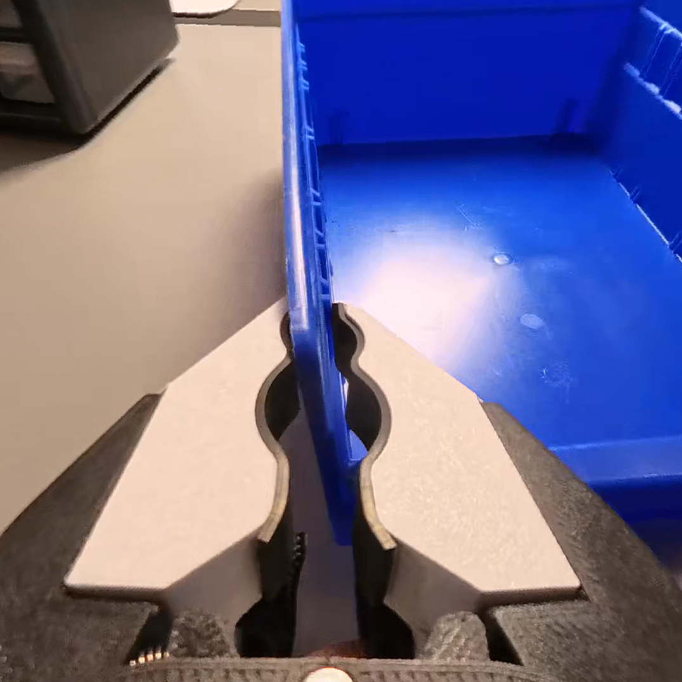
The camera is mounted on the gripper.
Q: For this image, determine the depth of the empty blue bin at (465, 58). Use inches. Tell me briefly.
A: The empty blue bin at (465, 58) has a depth from the camera of 13 in.
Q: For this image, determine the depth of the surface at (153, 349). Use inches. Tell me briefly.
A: The surface at (153, 349) has a depth from the camera of 9 in.
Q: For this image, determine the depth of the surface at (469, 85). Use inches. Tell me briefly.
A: The surface at (469, 85) has a depth from the camera of 13 in.
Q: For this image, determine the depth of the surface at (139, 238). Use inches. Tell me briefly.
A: The surface at (139, 238) has a depth from the camera of 11 in.
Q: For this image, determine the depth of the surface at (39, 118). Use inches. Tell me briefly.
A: The surface at (39, 118) has a depth from the camera of 14 in.
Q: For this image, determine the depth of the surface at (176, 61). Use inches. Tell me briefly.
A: The surface at (176, 61) has a depth from the camera of 18 in.
